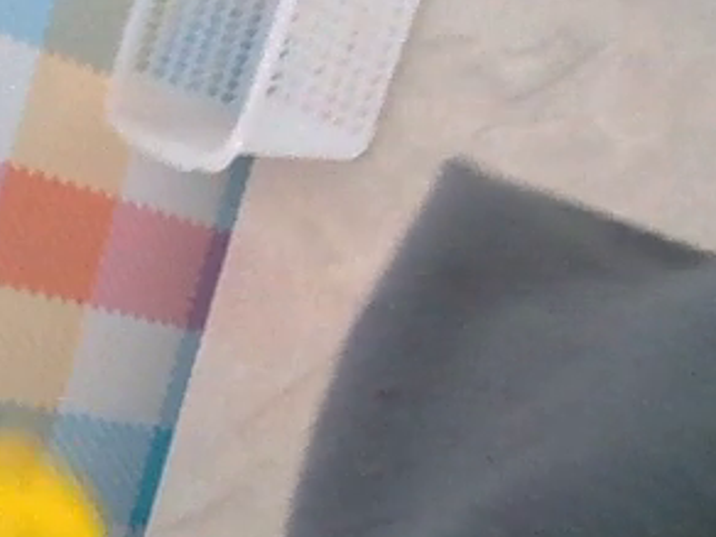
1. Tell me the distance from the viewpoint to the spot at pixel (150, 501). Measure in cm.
79.8 cm
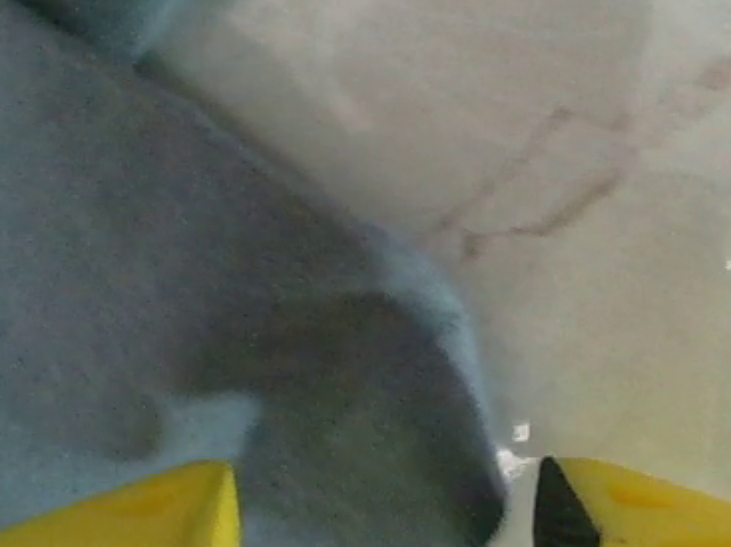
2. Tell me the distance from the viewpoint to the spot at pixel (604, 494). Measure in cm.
8.1 cm
